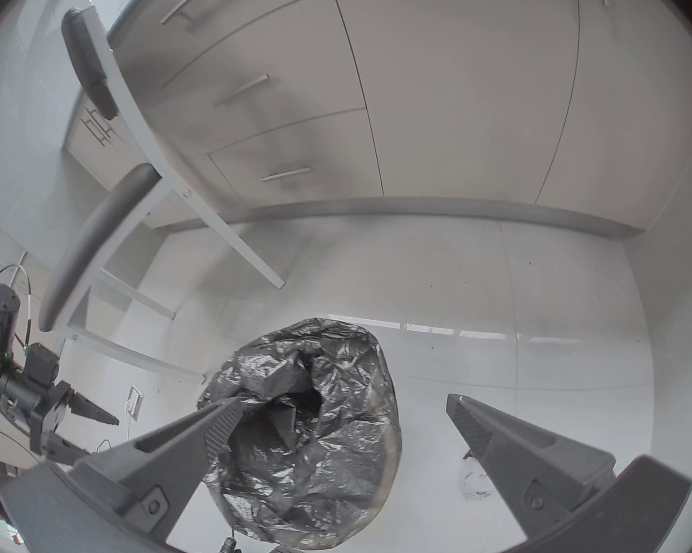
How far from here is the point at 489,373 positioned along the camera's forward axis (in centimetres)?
36.2

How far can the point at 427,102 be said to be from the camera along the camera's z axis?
0.314 meters

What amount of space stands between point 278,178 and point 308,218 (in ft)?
0.712

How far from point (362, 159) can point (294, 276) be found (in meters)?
0.360

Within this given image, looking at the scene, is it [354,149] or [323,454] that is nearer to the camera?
[323,454]

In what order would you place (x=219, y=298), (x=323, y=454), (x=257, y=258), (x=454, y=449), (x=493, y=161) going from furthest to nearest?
(x=219, y=298) > (x=257, y=258) > (x=493, y=161) > (x=454, y=449) > (x=323, y=454)

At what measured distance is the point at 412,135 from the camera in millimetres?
379

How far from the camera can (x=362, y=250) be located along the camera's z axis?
23.60 inches

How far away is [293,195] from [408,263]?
372mm

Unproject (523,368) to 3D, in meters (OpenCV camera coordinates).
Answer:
(0.369, 0.182, 0.344)

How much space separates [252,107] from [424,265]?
542mm

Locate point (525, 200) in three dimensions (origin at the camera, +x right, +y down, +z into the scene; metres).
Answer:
(0.424, -0.185, 0.410)

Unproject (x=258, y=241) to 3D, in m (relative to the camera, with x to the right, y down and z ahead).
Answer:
(-0.317, -0.132, 0.747)

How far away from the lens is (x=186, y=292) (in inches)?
28.48

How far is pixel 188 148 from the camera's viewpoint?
19.04 inches

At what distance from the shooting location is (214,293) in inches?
26.47

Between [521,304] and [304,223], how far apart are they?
67.4cm

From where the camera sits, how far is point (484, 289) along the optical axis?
0.456 metres

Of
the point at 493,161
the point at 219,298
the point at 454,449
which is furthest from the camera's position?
the point at 219,298

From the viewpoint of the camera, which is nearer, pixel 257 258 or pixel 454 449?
pixel 454 449

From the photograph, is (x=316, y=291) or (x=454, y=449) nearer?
(x=454, y=449)

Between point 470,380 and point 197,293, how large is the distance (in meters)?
0.878

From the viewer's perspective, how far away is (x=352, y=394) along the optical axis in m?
0.191
